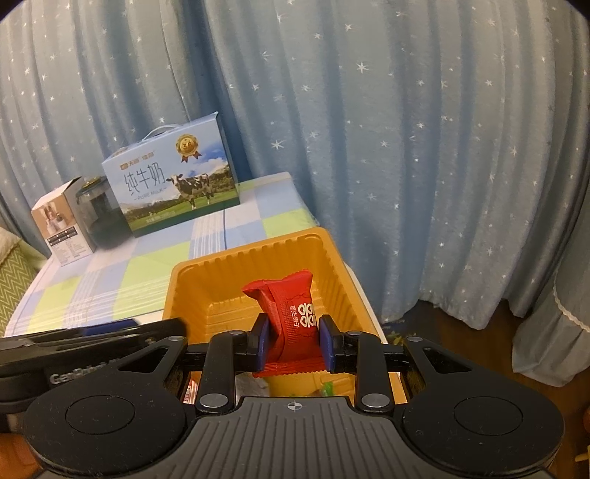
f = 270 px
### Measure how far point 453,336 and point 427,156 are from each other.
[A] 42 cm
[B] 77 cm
B

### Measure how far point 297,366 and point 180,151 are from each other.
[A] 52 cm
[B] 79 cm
A

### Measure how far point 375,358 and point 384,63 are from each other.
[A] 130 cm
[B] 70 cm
B

